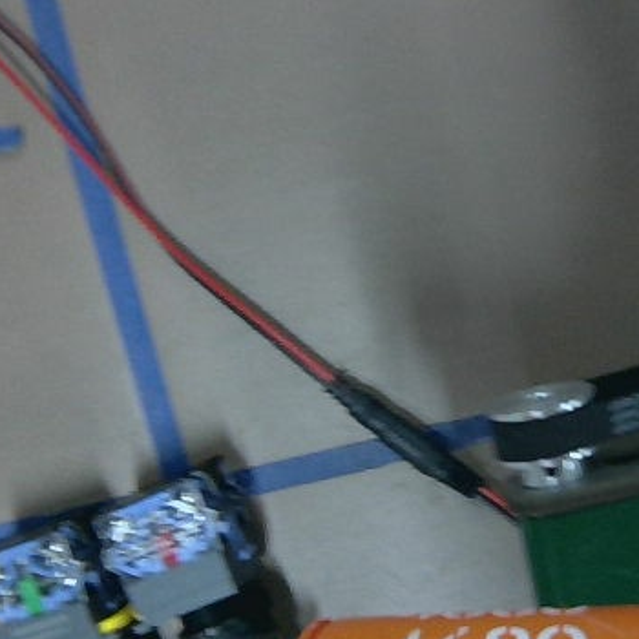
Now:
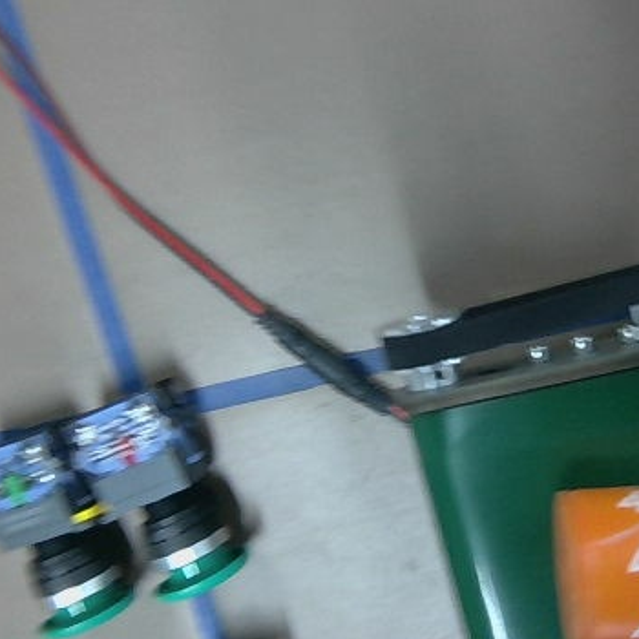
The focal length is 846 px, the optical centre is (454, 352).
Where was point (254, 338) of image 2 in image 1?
[321, 408]
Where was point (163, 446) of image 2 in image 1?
[210, 542]
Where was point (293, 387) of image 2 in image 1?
[364, 464]
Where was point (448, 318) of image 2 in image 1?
[578, 399]
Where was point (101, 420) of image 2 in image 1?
[139, 512]
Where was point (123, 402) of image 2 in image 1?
[165, 490]
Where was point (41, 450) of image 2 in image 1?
[64, 549]
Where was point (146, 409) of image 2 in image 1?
[192, 499]
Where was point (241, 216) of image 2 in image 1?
[310, 270]
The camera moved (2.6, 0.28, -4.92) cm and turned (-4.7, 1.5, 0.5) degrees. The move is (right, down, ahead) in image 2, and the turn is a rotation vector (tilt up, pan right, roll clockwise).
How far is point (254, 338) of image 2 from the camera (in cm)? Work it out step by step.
Match in image 1: (321, 408)
Lens distortion: small
Corrected for the turn = (321, 408) rotated by (4.7, -1.5, -0.5) degrees = (299, 340)
Disparity in x = 299 - 254 = 45 px
Pixels from centre = 299 - 454 = -155 px
Depth = (focal length × move right - pixels from centre × move ahead) / disparity = (846 × 2.6 - (-155) × (-4.92)) / 45 = (2199.6 - 762.6) / 45 = 1437 / 45 = 31.9 cm
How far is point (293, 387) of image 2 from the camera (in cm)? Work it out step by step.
Match in image 1: (364, 464)
Lens distortion: small
Corrected for the turn = (364, 464) rotated by (4.7, -1.5, -0.5) degrees = (343, 395)
Disparity in x = 343 - 293 = 50 px
Pixels from centre = 343 - 454 = -111 px
Depth = (focal length × move right - pixels from centre × move ahead) / disparity = (846 × 2.6 - (-111) × (-4.92)) / 50 = (2199.6 - 546.12) / 50 = 1653.48 / 50 = 33.1 cm
